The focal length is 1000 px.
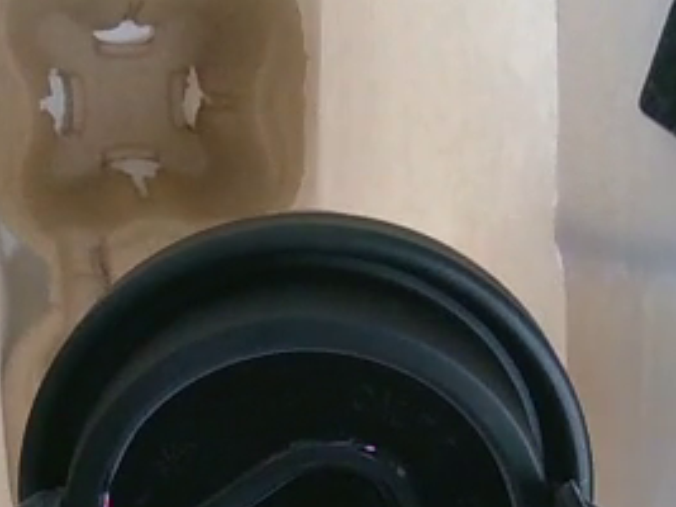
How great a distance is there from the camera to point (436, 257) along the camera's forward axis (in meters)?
0.143

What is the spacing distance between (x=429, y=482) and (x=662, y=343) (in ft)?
0.166

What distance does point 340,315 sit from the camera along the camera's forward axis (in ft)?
0.441

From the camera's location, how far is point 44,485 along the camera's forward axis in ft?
0.469

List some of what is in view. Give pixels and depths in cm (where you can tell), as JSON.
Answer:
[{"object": "takeout coffee", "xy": [297, 485], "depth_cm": 14.1}, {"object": "moulded-pulp cup carrier", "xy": [127, 54]}]

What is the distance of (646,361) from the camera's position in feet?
0.554

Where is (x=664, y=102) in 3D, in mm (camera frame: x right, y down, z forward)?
(45, -20, 140)

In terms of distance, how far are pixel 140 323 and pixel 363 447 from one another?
0.037 metres

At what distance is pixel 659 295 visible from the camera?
0.163 metres

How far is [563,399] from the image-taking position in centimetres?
14.7

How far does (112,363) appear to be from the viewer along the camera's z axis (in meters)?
0.143

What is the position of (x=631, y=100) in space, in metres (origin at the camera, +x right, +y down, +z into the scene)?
(0.047, -0.024, 0.166)

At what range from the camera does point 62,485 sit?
143mm
